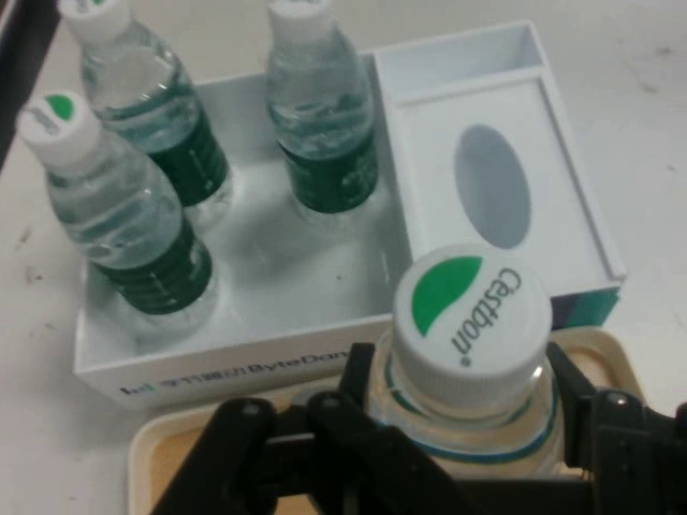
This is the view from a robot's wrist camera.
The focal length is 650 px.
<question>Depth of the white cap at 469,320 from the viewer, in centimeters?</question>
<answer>Close to 13.6 centimeters.</answer>
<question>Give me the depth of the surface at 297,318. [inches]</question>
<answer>Looks like 17.1 inches.</answer>
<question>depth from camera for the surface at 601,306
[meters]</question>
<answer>Its depth is about 0.368 meters.</answer>
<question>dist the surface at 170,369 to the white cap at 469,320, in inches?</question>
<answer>That's roughly 10.5 inches.</answer>
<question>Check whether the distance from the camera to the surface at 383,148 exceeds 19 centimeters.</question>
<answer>Yes</answer>
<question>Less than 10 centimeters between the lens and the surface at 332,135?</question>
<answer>No</answer>
